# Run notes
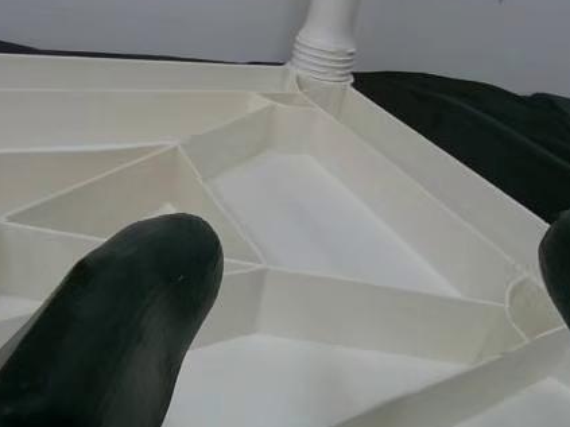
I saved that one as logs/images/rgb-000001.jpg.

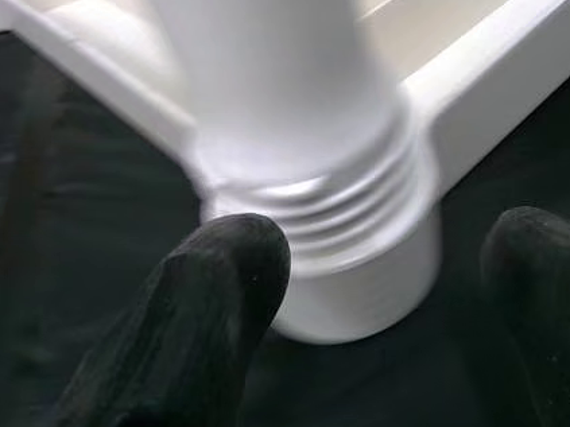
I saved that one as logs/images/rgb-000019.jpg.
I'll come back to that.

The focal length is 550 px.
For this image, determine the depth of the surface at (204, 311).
around 68 millimetres
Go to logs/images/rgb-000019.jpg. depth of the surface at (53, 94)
around 290 millimetres
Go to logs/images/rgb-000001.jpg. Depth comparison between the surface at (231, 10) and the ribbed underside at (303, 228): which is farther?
the surface at (231, 10)
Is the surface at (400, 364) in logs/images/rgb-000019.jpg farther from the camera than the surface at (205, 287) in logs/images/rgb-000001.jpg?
yes
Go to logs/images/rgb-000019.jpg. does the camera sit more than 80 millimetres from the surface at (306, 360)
yes
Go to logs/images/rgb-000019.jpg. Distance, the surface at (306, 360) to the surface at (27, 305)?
around 104 millimetres
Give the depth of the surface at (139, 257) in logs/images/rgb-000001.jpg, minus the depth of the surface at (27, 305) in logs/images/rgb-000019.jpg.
-115 millimetres
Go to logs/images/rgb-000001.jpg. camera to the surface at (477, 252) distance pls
around 276 millimetres
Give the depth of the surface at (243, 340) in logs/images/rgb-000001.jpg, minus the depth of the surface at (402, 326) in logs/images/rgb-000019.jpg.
87 millimetres
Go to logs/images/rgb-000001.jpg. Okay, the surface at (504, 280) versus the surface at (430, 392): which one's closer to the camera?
the surface at (430, 392)
